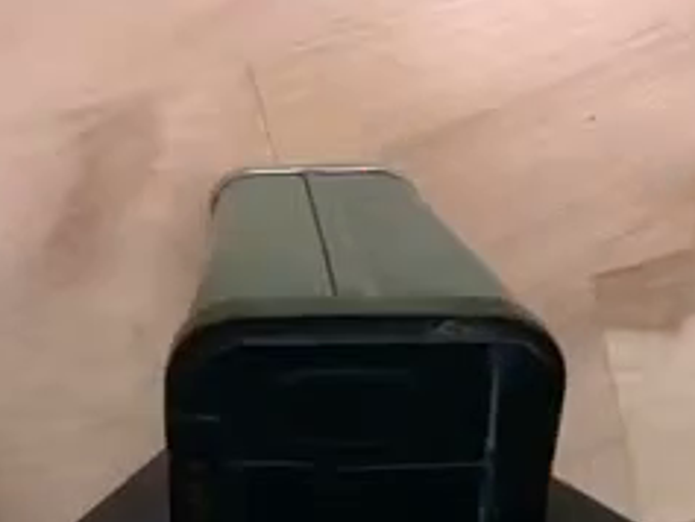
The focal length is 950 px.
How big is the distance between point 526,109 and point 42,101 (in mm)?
73

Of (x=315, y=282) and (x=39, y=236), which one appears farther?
(x=39, y=236)

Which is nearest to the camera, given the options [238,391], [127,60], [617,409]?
[238,391]

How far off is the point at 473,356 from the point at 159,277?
8.6 cm

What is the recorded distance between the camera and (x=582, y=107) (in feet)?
0.489

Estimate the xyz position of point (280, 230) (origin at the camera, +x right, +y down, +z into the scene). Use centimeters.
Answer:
(-0.8, -0.3, 10.4)

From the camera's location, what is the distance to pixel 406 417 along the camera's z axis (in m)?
0.073

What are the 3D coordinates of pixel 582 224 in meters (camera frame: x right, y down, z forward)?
(0.036, -0.005, 0.153)

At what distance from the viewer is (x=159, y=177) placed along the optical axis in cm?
14.5

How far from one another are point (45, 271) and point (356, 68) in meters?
0.058

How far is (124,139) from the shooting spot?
0.143 metres

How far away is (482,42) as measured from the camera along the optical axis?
5.72 inches

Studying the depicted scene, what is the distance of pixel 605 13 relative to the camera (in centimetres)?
14.6

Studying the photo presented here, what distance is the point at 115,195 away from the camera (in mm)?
145

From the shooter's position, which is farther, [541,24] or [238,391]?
[541,24]

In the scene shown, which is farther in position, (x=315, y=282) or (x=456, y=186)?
(x=456, y=186)

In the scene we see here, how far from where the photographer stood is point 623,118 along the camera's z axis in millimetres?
150

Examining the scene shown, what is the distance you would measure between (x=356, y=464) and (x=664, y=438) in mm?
104

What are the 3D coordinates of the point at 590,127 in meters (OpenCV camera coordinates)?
(0.036, -0.020, 0.150)

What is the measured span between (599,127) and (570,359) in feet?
0.122

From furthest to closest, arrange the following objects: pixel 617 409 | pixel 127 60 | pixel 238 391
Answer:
pixel 617 409 > pixel 127 60 > pixel 238 391

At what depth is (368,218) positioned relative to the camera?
0.357 feet

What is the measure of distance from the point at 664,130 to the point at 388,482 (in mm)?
96
